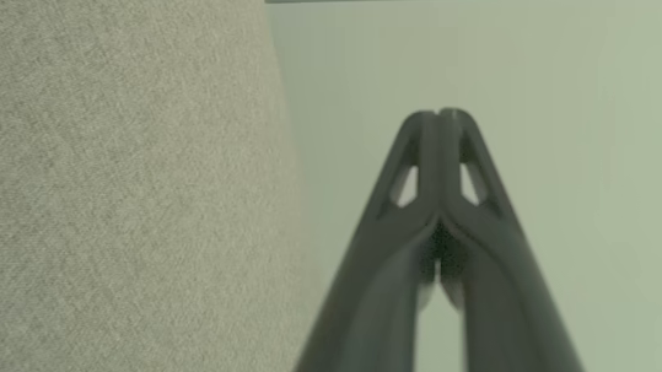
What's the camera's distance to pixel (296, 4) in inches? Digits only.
31.2
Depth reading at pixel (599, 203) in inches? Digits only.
35.0
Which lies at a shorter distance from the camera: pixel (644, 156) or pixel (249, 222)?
pixel (249, 222)
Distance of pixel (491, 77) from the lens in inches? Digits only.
31.4
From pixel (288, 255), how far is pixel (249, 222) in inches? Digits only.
3.3
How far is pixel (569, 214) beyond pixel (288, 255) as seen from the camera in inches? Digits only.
17.3
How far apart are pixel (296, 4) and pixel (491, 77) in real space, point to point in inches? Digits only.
11.3
